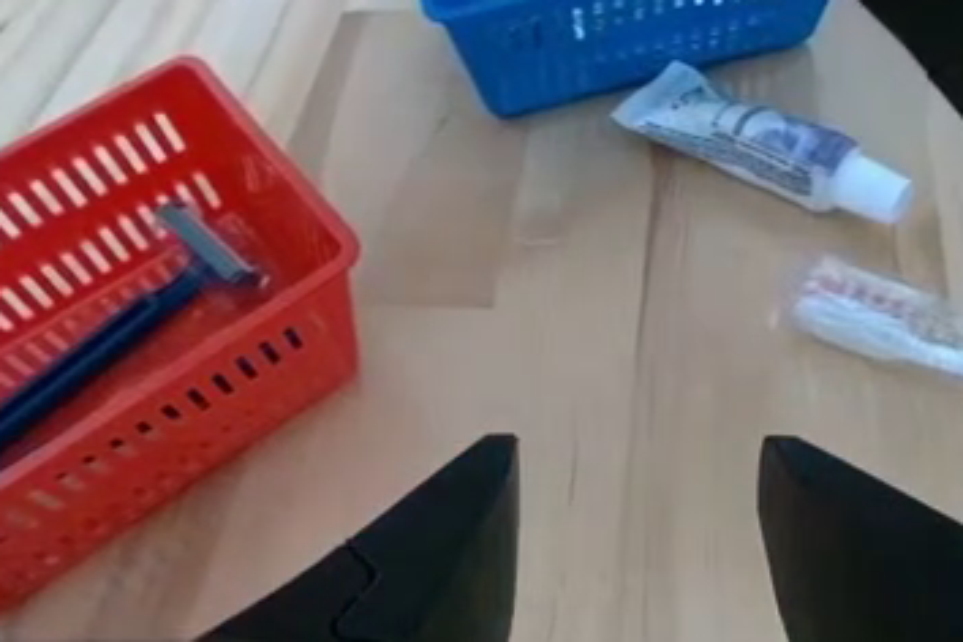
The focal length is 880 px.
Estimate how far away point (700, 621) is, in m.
0.218
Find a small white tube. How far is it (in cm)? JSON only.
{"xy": [760, 140], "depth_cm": 27.9}
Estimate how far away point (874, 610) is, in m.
0.075
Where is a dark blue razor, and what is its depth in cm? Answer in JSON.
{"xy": [69, 365], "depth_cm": 26.9}
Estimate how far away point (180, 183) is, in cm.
29.4
